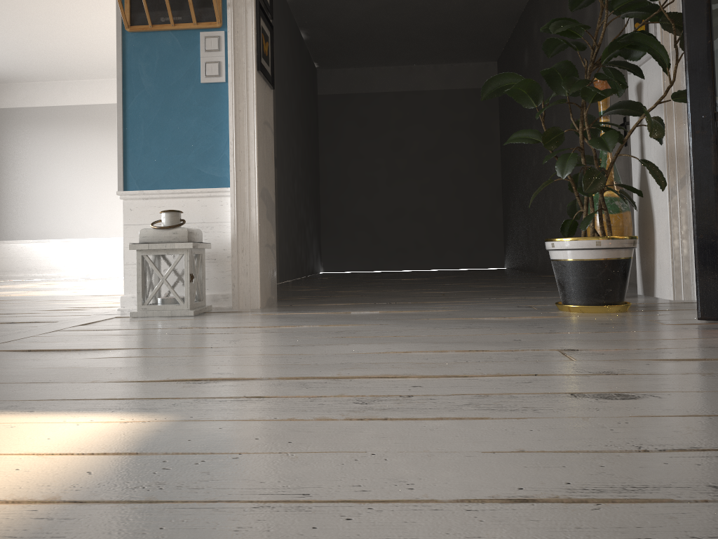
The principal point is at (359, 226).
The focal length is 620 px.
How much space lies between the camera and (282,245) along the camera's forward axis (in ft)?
19.7

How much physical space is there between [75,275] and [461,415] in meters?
9.41

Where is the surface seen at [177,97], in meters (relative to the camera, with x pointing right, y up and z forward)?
(-0.91, 0.65, 3.11)

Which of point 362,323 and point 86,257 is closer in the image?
point 362,323

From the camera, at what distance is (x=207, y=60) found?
3098 mm

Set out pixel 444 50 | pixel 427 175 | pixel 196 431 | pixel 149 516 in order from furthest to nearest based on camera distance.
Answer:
1. pixel 427 175
2. pixel 444 50
3. pixel 196 431
4. pixel 149 516

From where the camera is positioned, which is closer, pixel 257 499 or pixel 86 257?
pixel 257 499

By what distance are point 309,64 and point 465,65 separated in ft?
7.64

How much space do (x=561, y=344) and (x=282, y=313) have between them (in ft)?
4.57

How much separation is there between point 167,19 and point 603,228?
2.31 m

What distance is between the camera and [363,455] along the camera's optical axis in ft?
2.53

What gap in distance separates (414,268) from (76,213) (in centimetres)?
512

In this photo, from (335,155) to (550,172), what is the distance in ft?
12.4

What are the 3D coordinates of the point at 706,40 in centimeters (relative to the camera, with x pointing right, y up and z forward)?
(111, 60, 199)

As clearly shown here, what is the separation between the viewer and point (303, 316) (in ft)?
8.46

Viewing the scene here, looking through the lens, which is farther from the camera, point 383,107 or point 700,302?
point 383,107

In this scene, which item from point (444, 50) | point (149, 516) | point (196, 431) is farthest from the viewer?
point (444, 50)

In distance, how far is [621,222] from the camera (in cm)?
303

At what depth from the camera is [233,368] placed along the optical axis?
139 cm

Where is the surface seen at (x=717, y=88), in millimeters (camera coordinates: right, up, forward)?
(1141, 442, 1974)

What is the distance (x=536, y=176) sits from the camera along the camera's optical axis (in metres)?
6.72

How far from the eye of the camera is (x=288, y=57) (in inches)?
263

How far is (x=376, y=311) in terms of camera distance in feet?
8.78
